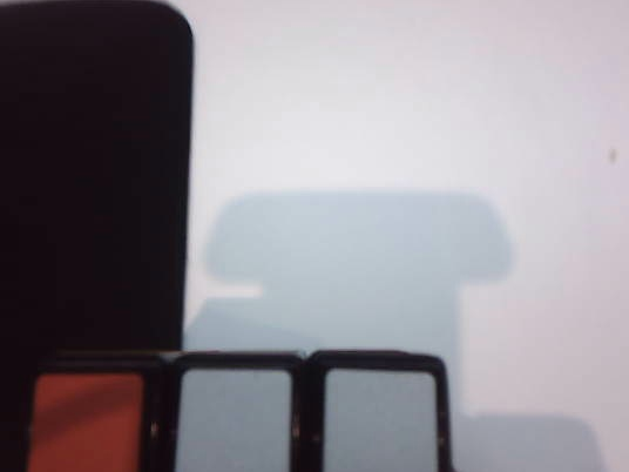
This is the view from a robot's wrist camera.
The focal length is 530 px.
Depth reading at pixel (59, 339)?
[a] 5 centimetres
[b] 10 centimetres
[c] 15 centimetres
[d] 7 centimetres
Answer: c
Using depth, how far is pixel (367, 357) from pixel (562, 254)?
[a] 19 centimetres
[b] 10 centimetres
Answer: b
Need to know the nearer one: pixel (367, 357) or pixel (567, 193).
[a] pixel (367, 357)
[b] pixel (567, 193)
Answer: a
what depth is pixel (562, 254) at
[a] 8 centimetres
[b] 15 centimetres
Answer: b
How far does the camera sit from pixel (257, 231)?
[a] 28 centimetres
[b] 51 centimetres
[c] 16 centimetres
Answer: c
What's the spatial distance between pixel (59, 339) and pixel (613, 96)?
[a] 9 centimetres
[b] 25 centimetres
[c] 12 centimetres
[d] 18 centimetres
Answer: d
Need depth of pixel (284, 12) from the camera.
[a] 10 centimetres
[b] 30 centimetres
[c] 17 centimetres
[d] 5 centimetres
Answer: c
